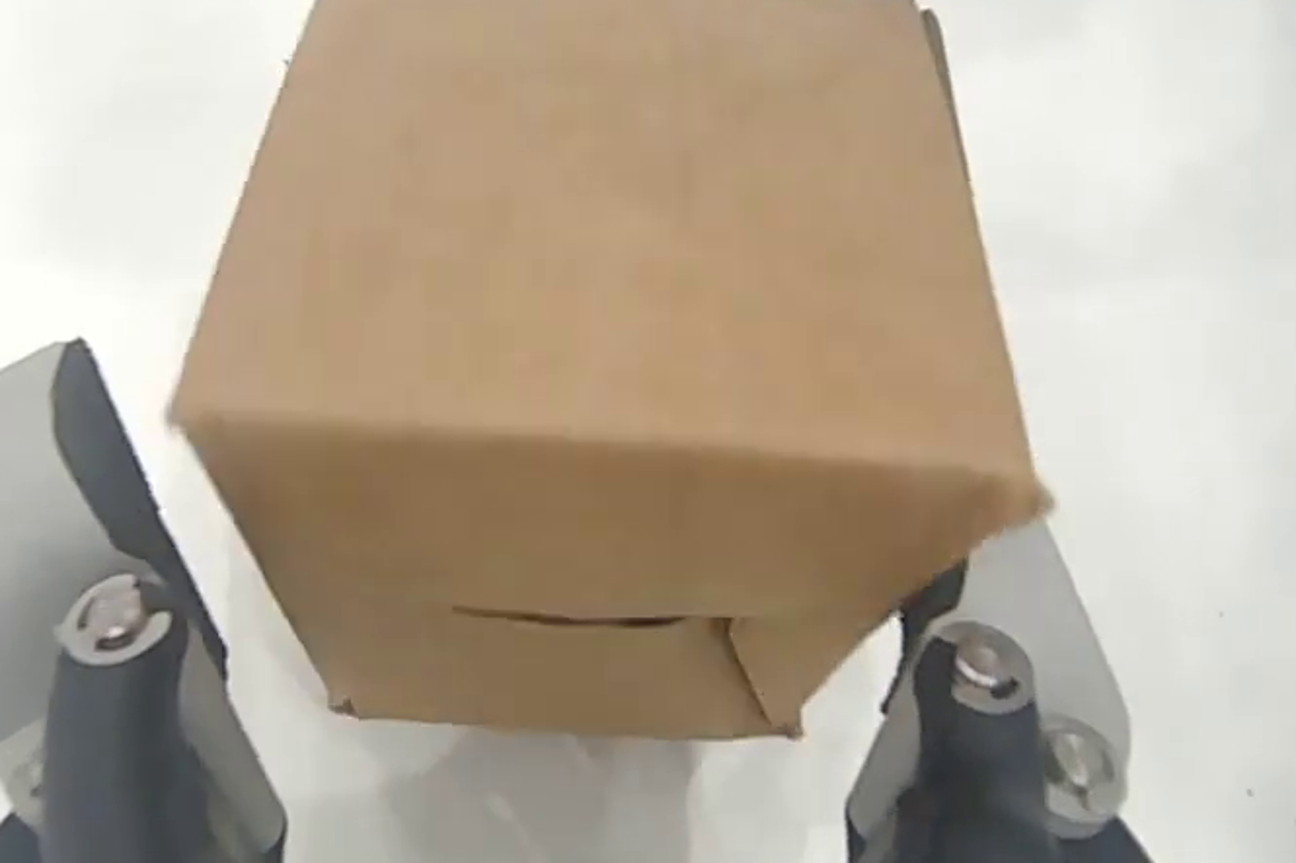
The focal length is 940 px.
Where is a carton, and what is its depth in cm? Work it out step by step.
Position in the image: (609, 267)
Opposite edges: (200, 316), (1014, 374)
Size in the image = sqrt((1014 - 200)^2 + (374 - 316)^2) = 816 px
Actual size: about 7.3 cm
Distance from the camera = focal length * actual size / size in the image = 940 * 7.3 / 816 = 8.4 cm
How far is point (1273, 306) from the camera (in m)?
0.21
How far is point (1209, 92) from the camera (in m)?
0.23
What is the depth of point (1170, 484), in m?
0.19
